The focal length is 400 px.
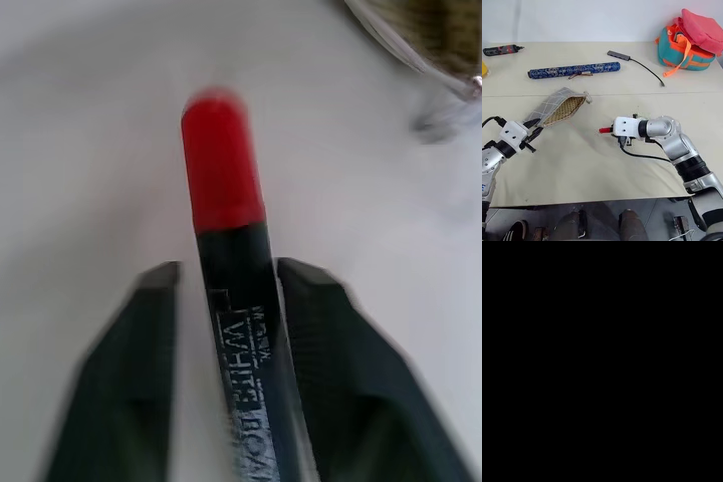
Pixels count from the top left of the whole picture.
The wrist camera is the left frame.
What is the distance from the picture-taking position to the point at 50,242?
0.100m

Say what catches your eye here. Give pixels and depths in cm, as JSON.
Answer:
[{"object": "dark red-tipped marker", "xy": [232, 261], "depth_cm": 9.0}]

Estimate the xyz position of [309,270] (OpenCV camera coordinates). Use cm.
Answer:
(1.6, 0.7, 9.3)

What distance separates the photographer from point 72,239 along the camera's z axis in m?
0.103

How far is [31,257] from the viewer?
97 mm

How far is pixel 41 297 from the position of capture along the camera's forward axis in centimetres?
9.5

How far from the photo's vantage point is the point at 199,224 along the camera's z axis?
0.303 feet

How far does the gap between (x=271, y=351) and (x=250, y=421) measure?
0.017m

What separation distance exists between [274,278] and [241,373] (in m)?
0.023

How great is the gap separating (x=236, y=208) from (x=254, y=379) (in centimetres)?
3.9

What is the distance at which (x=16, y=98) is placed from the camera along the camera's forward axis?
0.105 metres

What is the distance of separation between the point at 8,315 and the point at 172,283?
0.042 metres

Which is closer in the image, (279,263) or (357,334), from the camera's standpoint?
(357,334)

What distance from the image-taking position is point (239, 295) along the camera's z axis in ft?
0.294

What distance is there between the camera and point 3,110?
0.103 metres

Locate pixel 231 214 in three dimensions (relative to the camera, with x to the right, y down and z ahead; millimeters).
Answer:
(-2, -6, 90)
